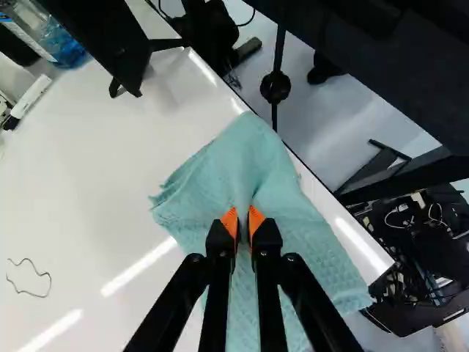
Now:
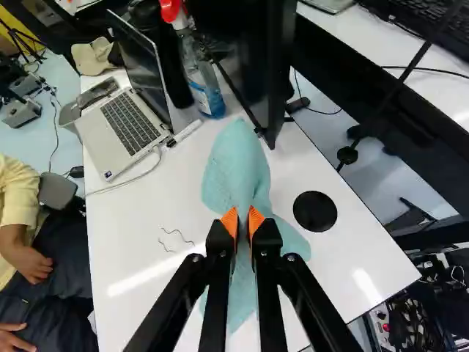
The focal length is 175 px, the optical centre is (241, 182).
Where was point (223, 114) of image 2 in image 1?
[82, 58]
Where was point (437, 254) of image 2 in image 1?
[412, 195]
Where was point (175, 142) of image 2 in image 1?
[17, 120]
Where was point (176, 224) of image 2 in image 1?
[21, 251]
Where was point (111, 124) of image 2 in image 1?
out of view
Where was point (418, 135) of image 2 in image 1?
[372, 16]
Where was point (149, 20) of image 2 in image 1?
out of view
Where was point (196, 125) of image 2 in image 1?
[43, 85]
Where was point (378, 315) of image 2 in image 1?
hidden
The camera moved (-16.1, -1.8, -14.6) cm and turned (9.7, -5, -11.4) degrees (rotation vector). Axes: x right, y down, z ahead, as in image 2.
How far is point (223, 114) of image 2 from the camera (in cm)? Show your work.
In image 1: (82, 58)
Lens distortion: too large to triangulate
Depth ≈ 51.3 cm
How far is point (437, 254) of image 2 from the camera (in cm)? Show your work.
In image 1: (412, 195)
Lens distortion: too large to triangulate
Depth ≈ 77.4 cm
